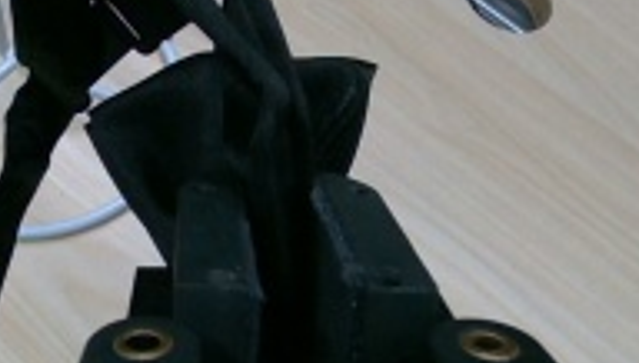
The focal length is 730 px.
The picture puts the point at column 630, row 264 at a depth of 34.6 centimetres.
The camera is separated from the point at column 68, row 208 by 28.6 centimetres.
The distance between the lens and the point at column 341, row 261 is 8.2 centimetres.
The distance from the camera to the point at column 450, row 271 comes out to 32.0 centimetres.
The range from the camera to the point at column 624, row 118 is 38.7 centimetres.
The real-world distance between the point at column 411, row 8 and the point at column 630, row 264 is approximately 16.1 centimetres.
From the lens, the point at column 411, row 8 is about 38.7 centimetres away.
